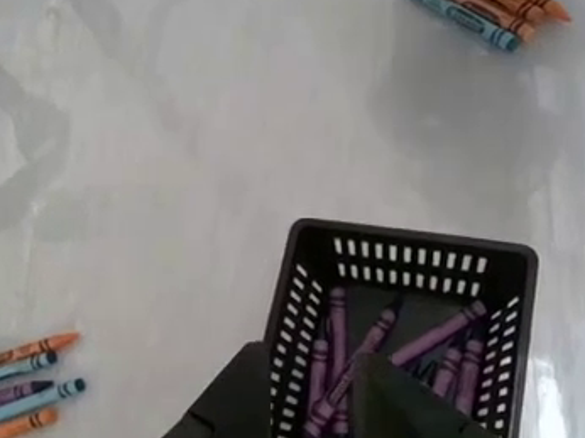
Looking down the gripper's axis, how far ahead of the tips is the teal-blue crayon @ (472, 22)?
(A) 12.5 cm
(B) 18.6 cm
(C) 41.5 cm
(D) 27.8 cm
(D) 27.8 cm
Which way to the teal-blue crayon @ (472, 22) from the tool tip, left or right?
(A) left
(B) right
(B) right
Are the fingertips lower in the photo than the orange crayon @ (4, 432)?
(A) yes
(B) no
(B) no
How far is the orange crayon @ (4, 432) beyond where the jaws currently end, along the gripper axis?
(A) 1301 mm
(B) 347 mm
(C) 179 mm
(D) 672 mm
(C) 179 mm
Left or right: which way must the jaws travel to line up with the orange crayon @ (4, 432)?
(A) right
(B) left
(B) left
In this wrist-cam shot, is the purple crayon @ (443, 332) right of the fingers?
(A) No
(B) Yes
(B) Yes
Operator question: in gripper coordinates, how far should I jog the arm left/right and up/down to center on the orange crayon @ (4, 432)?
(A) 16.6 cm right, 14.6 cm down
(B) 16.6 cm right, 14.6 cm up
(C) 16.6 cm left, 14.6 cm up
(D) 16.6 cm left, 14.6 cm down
(D) 16.6 cm left, 14.6 cm down
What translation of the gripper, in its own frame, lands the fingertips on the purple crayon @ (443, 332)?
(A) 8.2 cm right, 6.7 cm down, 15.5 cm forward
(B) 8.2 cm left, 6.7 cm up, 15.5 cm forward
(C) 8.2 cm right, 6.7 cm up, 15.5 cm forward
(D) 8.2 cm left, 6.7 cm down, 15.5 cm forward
(A) 8.2 cm right, 6.7 cm down, 15.5 cm forward
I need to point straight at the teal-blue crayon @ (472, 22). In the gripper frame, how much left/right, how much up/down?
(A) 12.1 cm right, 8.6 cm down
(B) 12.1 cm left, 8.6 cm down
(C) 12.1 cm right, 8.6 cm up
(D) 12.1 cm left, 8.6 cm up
(C) 12.1 cm right, 8.6 cm up
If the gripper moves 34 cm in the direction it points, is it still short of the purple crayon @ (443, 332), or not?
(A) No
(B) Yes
(A) No
